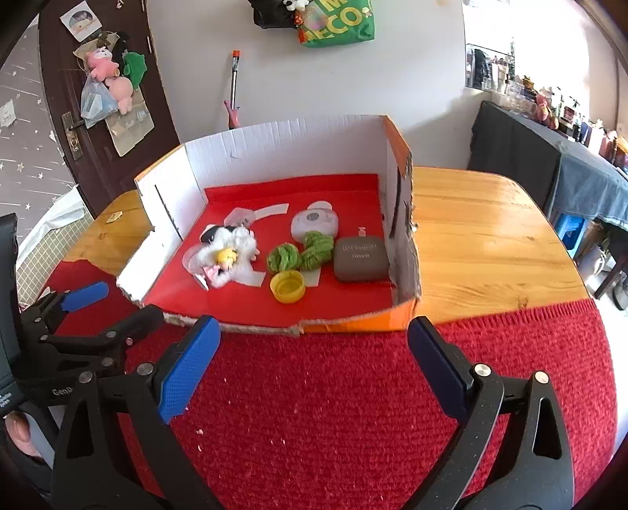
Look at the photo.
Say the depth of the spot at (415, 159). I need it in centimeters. 117.5
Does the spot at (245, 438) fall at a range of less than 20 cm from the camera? yes
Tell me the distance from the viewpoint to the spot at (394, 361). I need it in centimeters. 15.0
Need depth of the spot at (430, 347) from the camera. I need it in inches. 3.3
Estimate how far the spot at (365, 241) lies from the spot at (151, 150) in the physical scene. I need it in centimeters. 154.1
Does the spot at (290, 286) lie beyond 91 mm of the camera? yes
